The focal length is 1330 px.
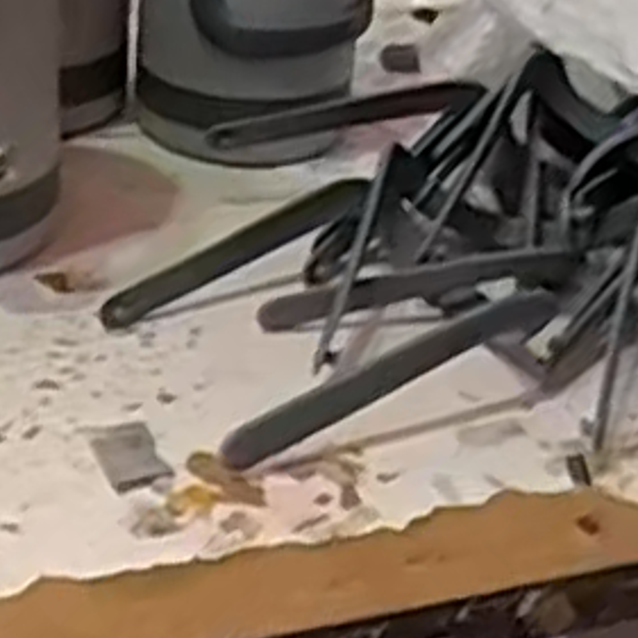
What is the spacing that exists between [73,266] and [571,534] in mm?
332

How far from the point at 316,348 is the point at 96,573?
0.194 meters

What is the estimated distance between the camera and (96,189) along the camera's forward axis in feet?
3.082

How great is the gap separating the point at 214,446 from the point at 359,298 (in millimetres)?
165

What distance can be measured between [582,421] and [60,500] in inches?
10.50

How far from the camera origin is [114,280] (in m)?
0.786

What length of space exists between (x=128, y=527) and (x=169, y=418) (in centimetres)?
8.7

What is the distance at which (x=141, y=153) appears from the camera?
95.8cm

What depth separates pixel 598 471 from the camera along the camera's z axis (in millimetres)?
701

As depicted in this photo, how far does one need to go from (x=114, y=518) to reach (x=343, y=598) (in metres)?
0.111

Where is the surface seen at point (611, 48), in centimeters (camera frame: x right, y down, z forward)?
(18.7, -17.4, 86.9)

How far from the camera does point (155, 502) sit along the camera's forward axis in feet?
2.087

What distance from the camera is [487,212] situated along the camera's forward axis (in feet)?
2.928

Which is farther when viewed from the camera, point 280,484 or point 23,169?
point 23,169

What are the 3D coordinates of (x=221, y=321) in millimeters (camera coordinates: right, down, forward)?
(-57, 1, 771)

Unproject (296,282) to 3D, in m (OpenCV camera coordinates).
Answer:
(-0.014, -0.022, 0.811)

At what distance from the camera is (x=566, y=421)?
2.390ft

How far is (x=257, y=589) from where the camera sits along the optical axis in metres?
0.599

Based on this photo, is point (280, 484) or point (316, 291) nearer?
point (280, 484)

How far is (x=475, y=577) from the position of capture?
2.101 feet
